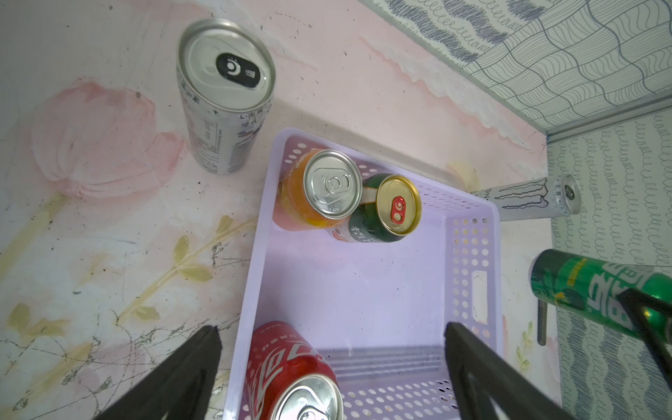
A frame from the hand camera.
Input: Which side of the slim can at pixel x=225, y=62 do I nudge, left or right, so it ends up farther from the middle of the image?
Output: right
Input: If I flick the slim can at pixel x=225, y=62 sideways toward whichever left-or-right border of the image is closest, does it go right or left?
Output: left
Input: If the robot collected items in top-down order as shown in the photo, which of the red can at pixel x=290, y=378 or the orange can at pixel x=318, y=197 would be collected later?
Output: the red can
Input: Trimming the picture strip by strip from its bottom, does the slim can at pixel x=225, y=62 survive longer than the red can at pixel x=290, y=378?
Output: yes
